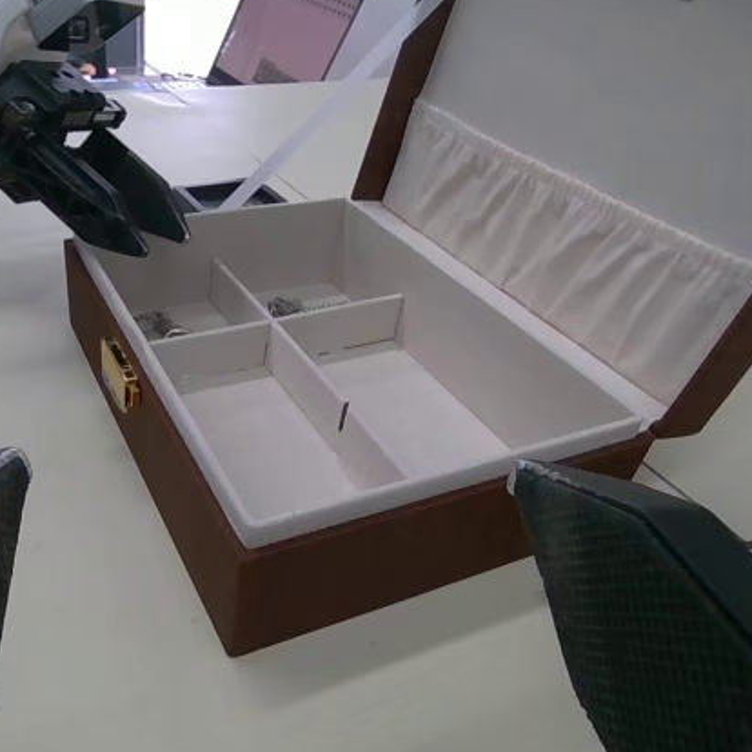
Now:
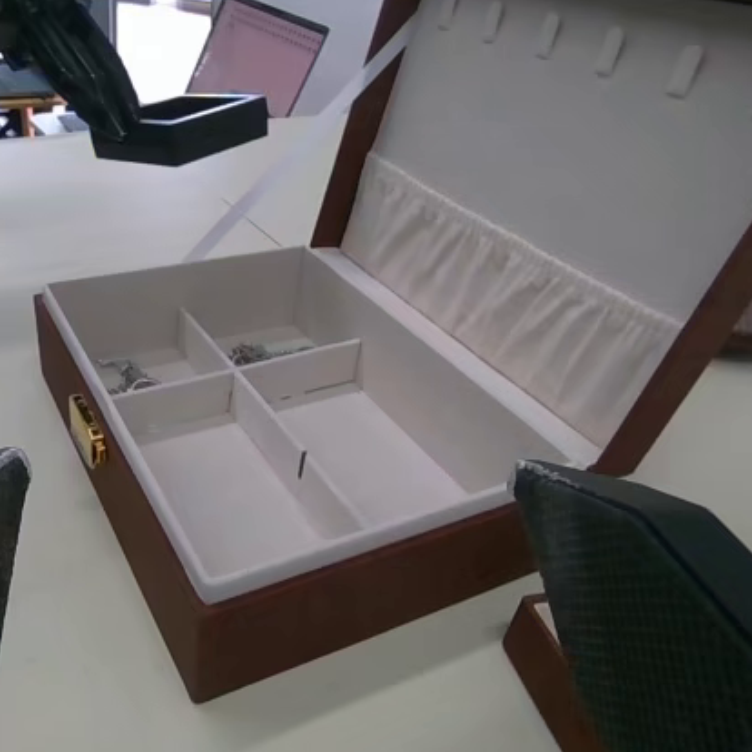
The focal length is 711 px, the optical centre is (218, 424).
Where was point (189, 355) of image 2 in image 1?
[223, 308]
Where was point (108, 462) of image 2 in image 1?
[141, 405]
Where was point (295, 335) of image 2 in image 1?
[332, 292]
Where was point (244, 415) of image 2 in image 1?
[281, 367]
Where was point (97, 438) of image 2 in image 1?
[130, 380]
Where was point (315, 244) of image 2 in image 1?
[356, 196]
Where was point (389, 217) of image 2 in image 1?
[437, 165]
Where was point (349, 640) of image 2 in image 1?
[393, 597]
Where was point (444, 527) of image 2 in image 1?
[500, 478]
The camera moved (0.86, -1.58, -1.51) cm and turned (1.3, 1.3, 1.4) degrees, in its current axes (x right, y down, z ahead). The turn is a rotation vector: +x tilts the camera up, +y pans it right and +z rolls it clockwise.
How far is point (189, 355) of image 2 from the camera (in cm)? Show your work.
Match in image 1: (223, 308)
Lens distortion: small
Corrected for the turn = (223, 308) rotated by (-1.3, -1.3, -1.4) degrees = (204, 325)
Parallax in y = 325 − 355 = -30 px
Pixels from centre = 325 − 424 = -99 px
Depth = (focal length × move down − pixels from centre × move ahead) / parallax = (711 × (-1.58) − (-99) × (-1.51)) / (-30) = (-1123.38 − 149.49) / (-30) = -1272.87 / (-30) = 42.4 cm
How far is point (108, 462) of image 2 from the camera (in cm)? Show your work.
Match in image 1: (141, 405)
Lens distortion: small
Corrected for the turn = (141, 405) rotated by (-1.3, -1.3, -1.4) degrees = (124, 423)
Parallax in y = 423 − 462 = -39 px
Pixels from centre = 423 − 424 = -1 px
Depth = (focal length × move down − pixels from centre × move ahead) / parallax = (711 × (-1.58) − (-1) × (-1.51)) / (-39) = (-1123.38 − 1.51) / (-39) = -1124.89 / (-39) = 28.8 cm
